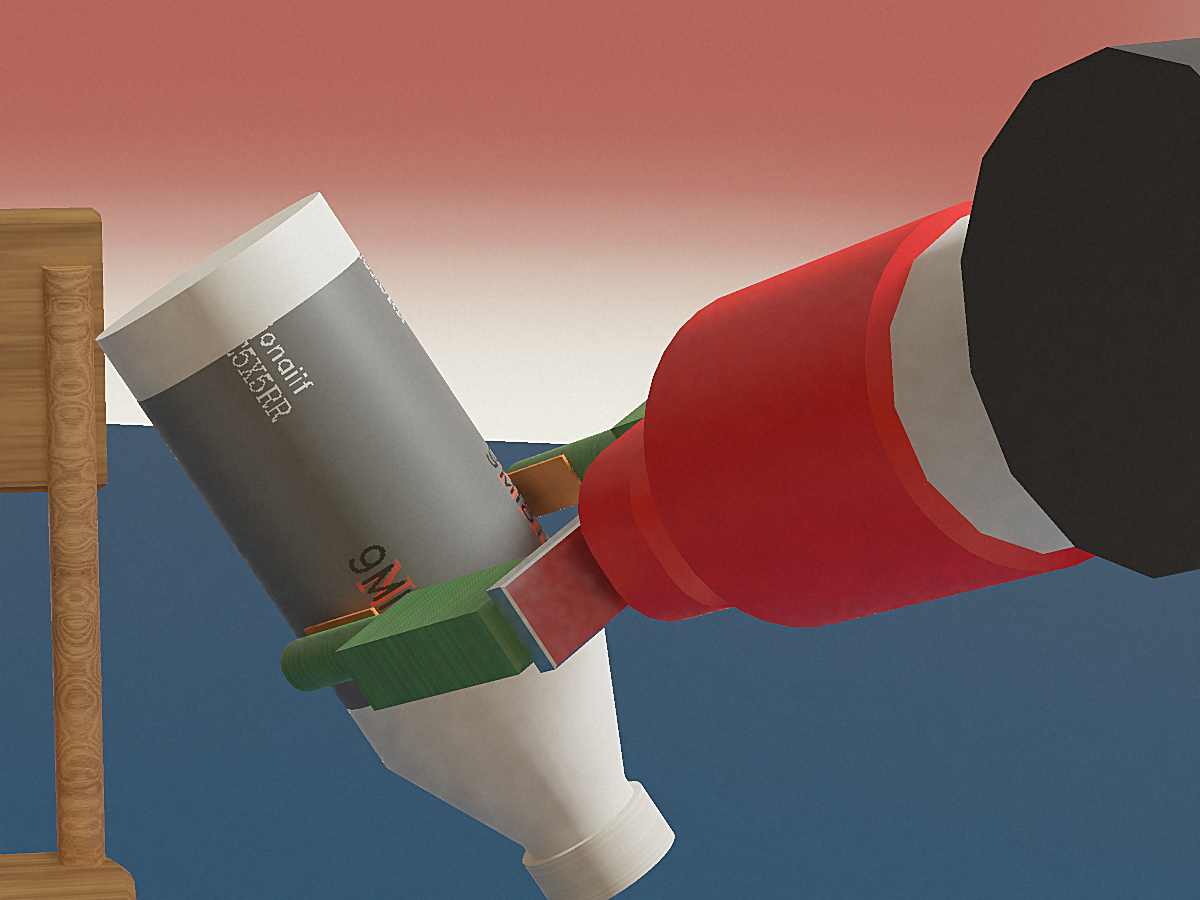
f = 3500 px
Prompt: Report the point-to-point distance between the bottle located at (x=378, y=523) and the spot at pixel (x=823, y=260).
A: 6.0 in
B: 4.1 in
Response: A: 6.0 in

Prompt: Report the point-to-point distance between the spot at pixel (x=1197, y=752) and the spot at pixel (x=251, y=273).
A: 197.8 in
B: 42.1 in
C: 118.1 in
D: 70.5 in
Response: C: 118.1 in

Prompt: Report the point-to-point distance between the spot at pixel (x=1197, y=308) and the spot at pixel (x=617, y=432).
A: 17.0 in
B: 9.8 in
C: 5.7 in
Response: B: 9.8 in

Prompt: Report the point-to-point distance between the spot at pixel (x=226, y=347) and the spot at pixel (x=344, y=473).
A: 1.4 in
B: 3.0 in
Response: A: 1.4 in

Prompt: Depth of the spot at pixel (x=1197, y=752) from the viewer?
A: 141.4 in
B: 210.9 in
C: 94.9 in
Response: A: 141.4 in

